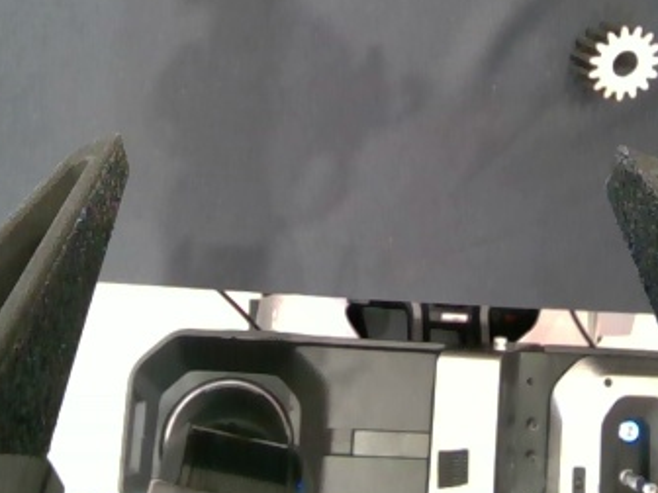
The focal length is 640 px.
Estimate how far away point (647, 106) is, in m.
0.39
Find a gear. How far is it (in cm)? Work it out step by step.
Pixel: (617, 61)
Endpoints: (589, 80), (651, 35)
Size in pixels = sqrt((651 - 589)^2 + (80 - 35)^2) = 77 px
Physical size ≈ 4.1 cm
Depth = focal length * physical size / size in pixels = 640 * 4.1 / 77 = 34.1 cm
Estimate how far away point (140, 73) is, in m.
0.36
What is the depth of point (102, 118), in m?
0.37
